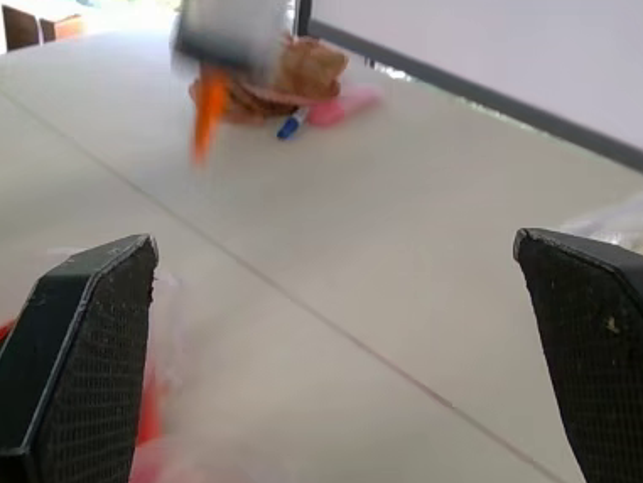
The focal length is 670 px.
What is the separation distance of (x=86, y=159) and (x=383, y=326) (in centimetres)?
33.6

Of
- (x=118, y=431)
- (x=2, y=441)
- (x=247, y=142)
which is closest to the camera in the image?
(x=2, y=441)

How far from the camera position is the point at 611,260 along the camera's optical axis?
0.081 meters

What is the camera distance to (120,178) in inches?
23.43

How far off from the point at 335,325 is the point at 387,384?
0.197ft

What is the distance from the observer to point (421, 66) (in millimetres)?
912

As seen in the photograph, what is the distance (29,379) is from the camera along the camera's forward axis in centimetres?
6.3

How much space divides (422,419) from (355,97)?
442 millimetres

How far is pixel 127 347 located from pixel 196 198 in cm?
50.0

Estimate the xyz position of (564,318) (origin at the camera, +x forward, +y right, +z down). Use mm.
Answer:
(90, 31, 10)

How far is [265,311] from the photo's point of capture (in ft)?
1.508

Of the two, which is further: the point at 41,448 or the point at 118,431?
the point at 118,431

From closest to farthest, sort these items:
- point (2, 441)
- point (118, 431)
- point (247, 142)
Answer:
1. point (2, 441)
2. point (118, 431)
3. point (247, 142)

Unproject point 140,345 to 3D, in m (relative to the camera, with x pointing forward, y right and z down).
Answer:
(0.093, -0.025, 0.014)

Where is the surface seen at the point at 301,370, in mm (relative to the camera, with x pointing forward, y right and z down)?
(417, -13, 79)

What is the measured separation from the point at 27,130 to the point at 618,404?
2.230ft

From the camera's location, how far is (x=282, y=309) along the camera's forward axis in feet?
1.517

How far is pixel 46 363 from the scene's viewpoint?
0.064m

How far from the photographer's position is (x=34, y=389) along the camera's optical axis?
62 mm

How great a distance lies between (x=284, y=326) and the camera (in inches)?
17.69

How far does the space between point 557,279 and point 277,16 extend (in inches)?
5.41

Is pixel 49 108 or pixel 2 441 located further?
pixel 49 108

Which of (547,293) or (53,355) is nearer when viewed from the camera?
(53,355)
